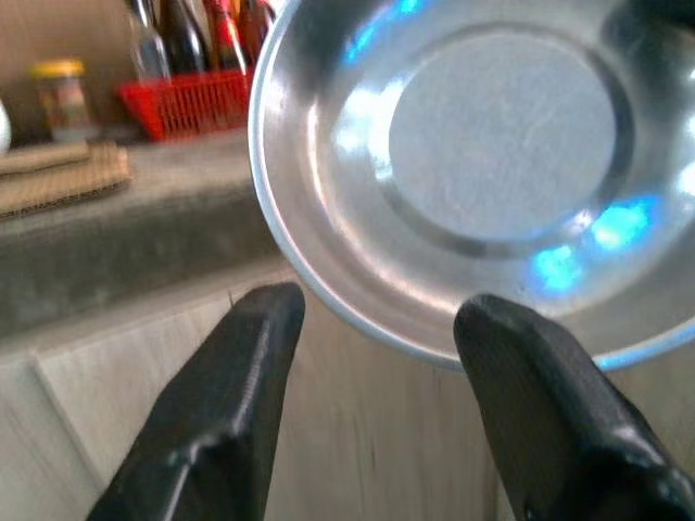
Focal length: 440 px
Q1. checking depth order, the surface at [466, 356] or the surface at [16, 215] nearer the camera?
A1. the surface at [466, 356]

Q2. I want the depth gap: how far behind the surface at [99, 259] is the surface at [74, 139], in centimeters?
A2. 38.0 centimetres

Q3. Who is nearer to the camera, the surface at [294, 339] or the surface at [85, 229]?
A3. the surface at [294, 339]

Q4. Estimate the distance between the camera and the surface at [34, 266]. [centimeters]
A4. 32.7 centimetres

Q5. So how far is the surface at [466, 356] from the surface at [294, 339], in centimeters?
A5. 3.9 centimetres

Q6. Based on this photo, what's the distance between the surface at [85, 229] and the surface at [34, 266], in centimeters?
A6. 4.4 centimetres

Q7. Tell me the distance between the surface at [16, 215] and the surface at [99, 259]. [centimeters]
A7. 7.0 centimetres

